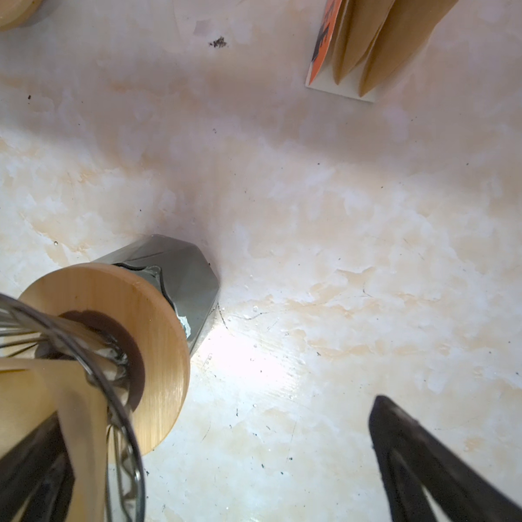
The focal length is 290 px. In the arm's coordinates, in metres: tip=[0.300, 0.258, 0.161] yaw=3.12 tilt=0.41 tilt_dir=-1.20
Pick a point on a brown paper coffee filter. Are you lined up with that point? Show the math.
Brown paper coffee filter: pixel (412, 20)
Spot straight below the gripper: (251, 295)
Gap right in the image ≈ 0.089 m
Gap up in the image ≈ 0.158 m
Image right, in the arm's axes = (cos(yaw), sin(yaw)) = (cos(3.12), sin(3.12)) = (-1.000, 0.022)
Image up, in the arm's axes = (-sin(yaw), cos(yaw)) = (-0.022, -1.000)
Move = gap right · image right + gap up · image up = 0.089 · (-1.000, 0.022) + 0.158 · (-0.022, -1.000) = (-0.092, -0.156) m
New position = tip + move = (0.300, 0.258) + (-0.092, -0.156) = (0.208, 0.102) m
Distance to move = √((-0.092)² + (-0.156)²) = 0.181 m
Lined up (within 0.02 m)? 0.181 ≥ 0.02, so no
